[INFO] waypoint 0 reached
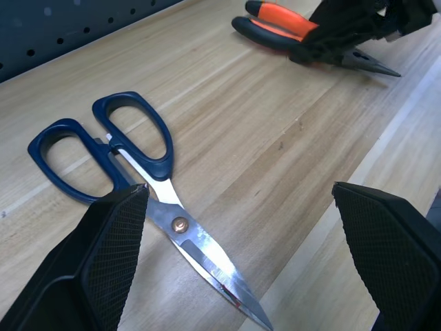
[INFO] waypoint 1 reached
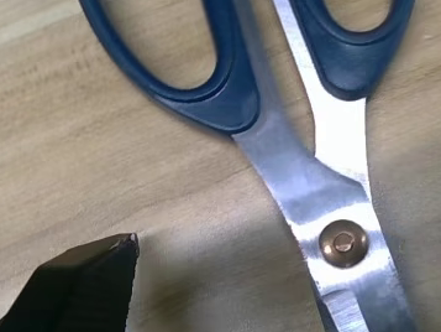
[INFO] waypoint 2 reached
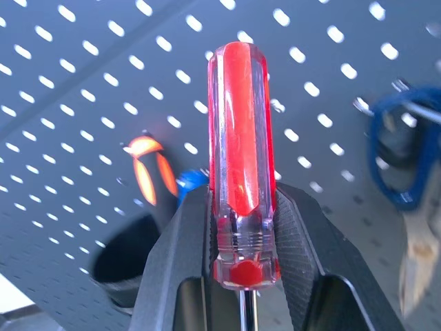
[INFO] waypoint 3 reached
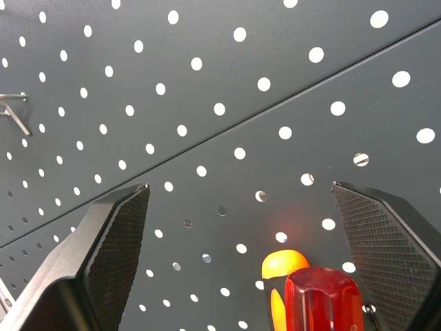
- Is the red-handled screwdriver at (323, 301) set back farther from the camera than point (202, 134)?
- no
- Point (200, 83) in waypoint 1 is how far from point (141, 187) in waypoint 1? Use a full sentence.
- Going straight from point (141, 187) in waypoint 1 to point (200, 83) in waypoint 1 covers 0.028m.
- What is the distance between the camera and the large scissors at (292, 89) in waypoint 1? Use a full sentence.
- The estimated depth of the large scissors at (292, 89) in waypoint 1 from the camera is 0.112m.
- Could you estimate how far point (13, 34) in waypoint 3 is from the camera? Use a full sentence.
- Along the camera's viewing axis, point (13, 34) in waypoint 3 is 0.166m out.
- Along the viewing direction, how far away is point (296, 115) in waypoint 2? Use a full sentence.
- The camera is separated from point (296, 115) in waypoint 2 by 0.173m.
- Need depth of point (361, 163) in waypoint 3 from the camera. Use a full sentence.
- The depth of point (361, 163) in waypoint 3 is 0.117m.
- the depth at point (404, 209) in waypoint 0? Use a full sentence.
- From the lens, point (404, 209) in waypoint 0 is about 0.072m away.
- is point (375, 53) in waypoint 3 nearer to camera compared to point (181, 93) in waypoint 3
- yes
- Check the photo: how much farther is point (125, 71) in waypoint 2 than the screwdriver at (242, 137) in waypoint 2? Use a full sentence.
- Point (125, 71) in waypoint 2 is more remote from the camera than the screwdriver at (242, 137) in waypoint 2 by 0.089m.
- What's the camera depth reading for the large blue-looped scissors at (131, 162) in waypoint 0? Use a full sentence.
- The picture puts the large blue-looped scissors at (131, 162) in waypoint 0 at a depth of 0.173m.
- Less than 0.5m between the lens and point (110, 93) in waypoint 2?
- yes
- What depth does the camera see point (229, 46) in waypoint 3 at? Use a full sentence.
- The depth at point (229, 46) in waypoint 3 is 0.125m.
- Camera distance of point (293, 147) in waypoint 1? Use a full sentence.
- The distance from the camera to point (293, 147) in waypoint 1 comes out to 0.105m.
